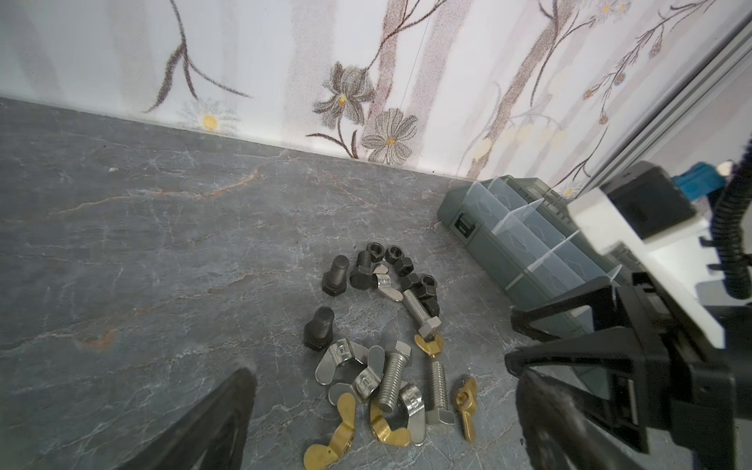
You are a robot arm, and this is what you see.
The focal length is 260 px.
- After trading the spots of the black bolt @ (x=317, y=331) and the brass wing nut @ (x=466, y=398), which way would the black bolt @ (x=317, y=331) have moved in the picture, left or right?
- right
- To push the black bolt @ (x=317, y=331) away from the brass wing nut @ (x=466, y=398), which side of the black bolt @ (x=317, y=331) does my hand go on, right or left, from the camera's view?
- right
